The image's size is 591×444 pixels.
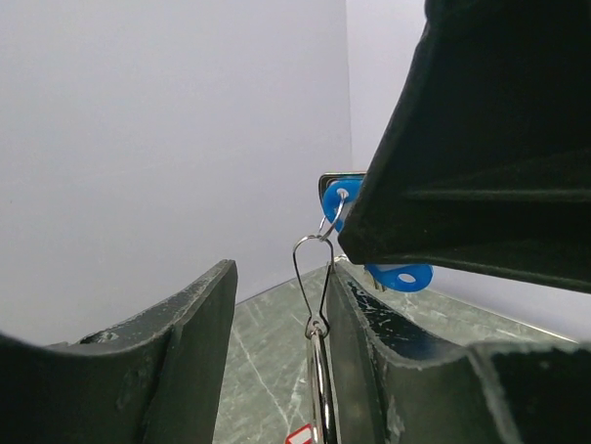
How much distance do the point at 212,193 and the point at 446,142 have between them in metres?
0.653

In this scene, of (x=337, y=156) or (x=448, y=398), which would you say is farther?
(x=337, y=156)

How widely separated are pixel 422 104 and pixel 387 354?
5.0cm

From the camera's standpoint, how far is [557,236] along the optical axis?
0.086 metres

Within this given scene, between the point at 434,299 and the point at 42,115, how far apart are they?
707 mm

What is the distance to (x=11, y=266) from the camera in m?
0.539

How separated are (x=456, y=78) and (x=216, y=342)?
9.0 centimetres

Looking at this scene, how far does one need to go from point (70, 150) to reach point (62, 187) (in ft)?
0.184

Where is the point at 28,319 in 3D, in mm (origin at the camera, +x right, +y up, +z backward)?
(-400, -146, -567)

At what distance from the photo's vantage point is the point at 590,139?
0.072 m

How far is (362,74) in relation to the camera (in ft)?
2.670

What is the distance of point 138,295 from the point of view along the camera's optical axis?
66.8 centimetres

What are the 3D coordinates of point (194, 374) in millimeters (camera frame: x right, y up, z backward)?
(-24, -36, -89)

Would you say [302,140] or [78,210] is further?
[302,140]

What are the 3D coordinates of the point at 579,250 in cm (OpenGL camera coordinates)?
(6.1, -0.6, -8.2)

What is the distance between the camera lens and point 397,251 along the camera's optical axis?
0.115 meters

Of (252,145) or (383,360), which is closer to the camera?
(383,360)

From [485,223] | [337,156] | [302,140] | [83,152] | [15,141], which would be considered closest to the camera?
[485,223]

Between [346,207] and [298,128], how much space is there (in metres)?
0.698

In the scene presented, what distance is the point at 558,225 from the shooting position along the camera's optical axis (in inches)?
3.35

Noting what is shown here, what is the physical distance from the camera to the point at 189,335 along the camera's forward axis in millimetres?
85

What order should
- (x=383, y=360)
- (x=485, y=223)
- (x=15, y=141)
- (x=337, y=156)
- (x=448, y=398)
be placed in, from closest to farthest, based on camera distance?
(x=448, y=398) → (x=383, y=360) → (x=485, y=223) → (x=15, y=141) → (x=337, y=156)

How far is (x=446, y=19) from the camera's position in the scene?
62 millimetres
